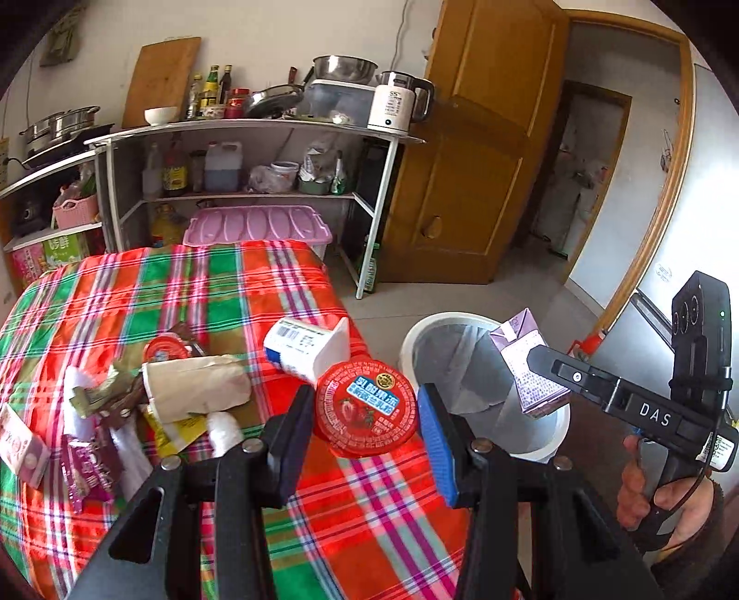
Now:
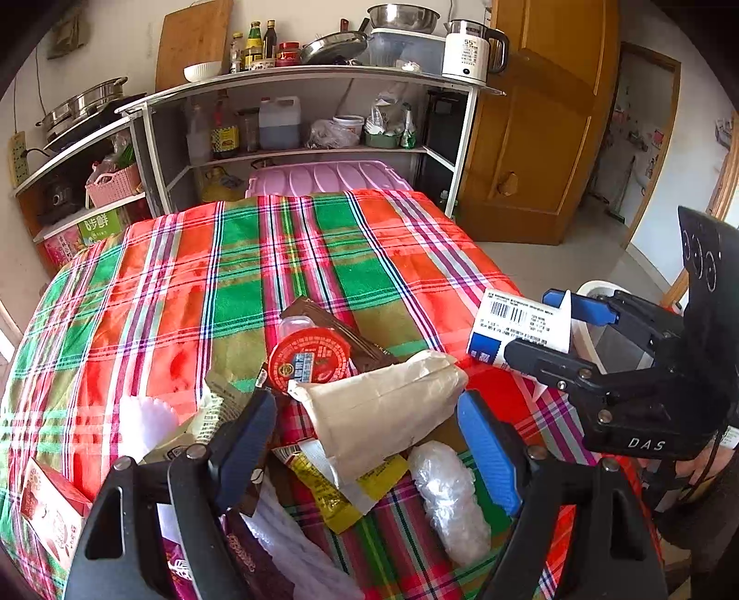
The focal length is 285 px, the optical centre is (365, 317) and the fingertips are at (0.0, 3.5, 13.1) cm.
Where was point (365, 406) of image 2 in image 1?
[171, 375]
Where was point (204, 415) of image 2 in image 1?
[107, 380]
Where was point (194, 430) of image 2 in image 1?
[100, 388]
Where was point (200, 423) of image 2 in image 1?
[104, 384]
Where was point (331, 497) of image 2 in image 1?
[160, 433]
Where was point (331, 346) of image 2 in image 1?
[177, 349]
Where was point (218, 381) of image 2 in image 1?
[119, 365]
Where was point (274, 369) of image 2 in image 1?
[146, 360]
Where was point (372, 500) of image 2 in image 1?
[185, 442]
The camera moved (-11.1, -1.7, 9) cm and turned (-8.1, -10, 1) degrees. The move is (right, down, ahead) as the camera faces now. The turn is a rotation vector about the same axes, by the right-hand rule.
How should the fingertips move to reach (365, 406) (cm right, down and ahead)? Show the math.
Match in image 1: (171, 375)
Lens distortion: too large to triangulate
Estimated depth ≈ 11.3 cm
Right of the camera = (x − centre x) × depth ÷ focal length = (365 − 365) × 11.3 ÷ 285 = 0.0 cm
Down from the camera = (y − centre y) × depth ÷ focal length = (406 − 317) × 11.3 ÷ 285 = 3.5 cm
From the fingertips = (right, down, depth) − fingertips = (0.0, 3.5, 11.3) − (0.0, 3.5, 13.1) = (0.0, 0.0, -1.8) cm
Between the fingers? yes
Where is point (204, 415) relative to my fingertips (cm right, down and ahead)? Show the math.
Match in image 1: (107, 380)
Lens distortion: too large to triangulate
Estimated depth ≈ 12.1 cm
Right of the camera ≈ -8.1 cm
Down from the camera ≈ 4.9 cm
From the fingertips = (right, down, depth) − fingertips = (-8.1, 4.9, 12.1) − (0.0, 3.5, 13.1) = (-8.1, 1.4, -1.0) cm
Between the fingers? no
